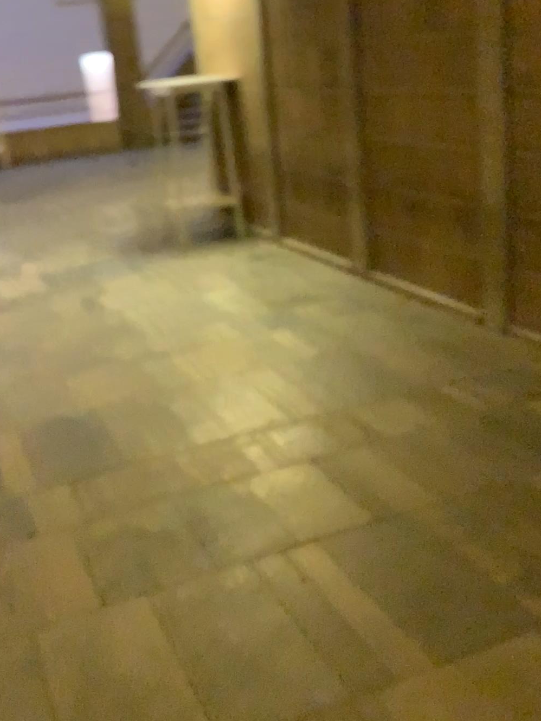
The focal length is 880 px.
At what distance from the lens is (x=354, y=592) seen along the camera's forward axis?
232 cm

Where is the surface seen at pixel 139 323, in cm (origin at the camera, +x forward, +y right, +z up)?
(465, -69, 19)

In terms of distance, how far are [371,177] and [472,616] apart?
9.54 feet

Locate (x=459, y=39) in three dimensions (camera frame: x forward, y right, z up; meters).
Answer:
(3.76, 0.82, 1.38)

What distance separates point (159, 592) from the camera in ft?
7.84

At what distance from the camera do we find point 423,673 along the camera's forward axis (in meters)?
2.02

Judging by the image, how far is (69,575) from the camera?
2497 millimetres

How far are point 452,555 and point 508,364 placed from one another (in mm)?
1422

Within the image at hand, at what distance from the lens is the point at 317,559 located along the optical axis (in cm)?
247

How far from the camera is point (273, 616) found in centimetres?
226

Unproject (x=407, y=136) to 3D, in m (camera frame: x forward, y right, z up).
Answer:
(4.31, 0.67, 1.10)

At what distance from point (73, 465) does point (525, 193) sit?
2.11 metres

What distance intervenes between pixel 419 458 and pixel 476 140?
5.21 feet

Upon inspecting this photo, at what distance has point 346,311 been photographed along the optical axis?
449cm

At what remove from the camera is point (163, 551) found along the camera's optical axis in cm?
258

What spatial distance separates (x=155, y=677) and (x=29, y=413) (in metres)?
1.83

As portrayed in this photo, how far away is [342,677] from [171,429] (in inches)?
59.5

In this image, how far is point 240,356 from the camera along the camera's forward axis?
4046 millimetres
